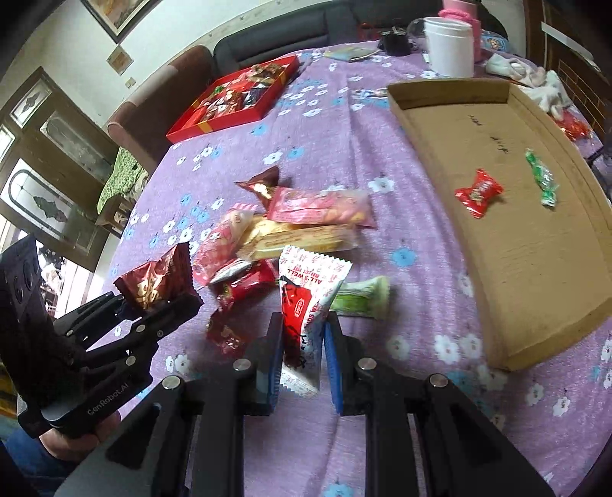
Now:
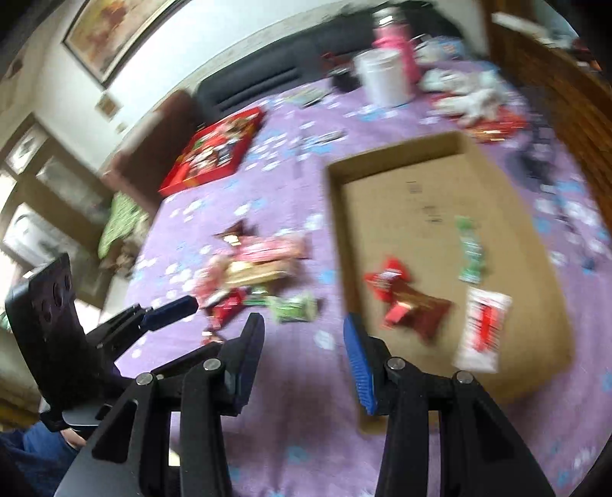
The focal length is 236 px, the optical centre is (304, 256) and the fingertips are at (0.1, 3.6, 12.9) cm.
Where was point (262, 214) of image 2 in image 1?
[302, 165]
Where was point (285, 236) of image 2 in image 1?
[341, 193]
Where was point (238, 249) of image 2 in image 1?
[270, 204]
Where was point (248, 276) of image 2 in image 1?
[284, 243]
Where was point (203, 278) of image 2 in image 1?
[212, 240]
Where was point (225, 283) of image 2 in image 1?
[247, 251]
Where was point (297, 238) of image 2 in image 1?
[359, 198]
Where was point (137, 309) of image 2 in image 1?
[111, 297]
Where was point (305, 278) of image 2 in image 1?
[370, 254]
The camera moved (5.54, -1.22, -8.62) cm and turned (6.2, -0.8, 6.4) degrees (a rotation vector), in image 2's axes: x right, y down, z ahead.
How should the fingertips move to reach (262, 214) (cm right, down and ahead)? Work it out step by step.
In image 1: (302, 165)
Lens distortion: small
Corrected for the turn = (302, 165) rotated by (-6.2, 0.8, -6.4) degrees = (297, 194)
Shift in x = 297 - 262 = 35 px
Pixels from centre = 297 - 304 = -7 px
Depth = (focal length * move right - pixels from centre * move ahead) / shift = (236 * 5.54 - (-7) * (-8.62)) / 35 = (1307.44 - 60.34) / 35 = 1247.1 / 35 = 35.6 cm
Right of the camera ≈ -6.4 cm
Down from the camera ≈ -6.5 cm
Offset = (right, down, depth) - fingertips = (-6.4, -6.5, 35.6) - (0.1, 3.6, 12.9) = (-6.5, -10.1, 22.7) cm
Between the fingers? no
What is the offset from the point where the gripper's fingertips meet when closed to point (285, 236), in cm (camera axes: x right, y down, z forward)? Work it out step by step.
In image 1: (341, 193)
Lens distortion: small
Corrected for the turn = (341, 193) rotated by (-6.2, 0.8, -6.4) degrees = (338, 216)
Shift in x = 338 - 285 = 53 px
Pixels from centre = 338 - 304 = 34 px
Depth = (focal length * move right - pixels from centre * move ahead) / shift = (236 * 5.54 - 34 * (-8.62)) / 53 = (1307.44 - (-293.08)) / 53 = 1600.52 / 53 = 30.2 cm
Right of the camera ≈ -2.3 cm
Down from the camera ≈ -2.7 cm
Offset = (right, down, depth) - fingertips = (-2.3, -2.7, 30.2) - (0.1, 3.6, 12.9) = (-2.4, -6.3, 17.3) cm
Between the fingers? no
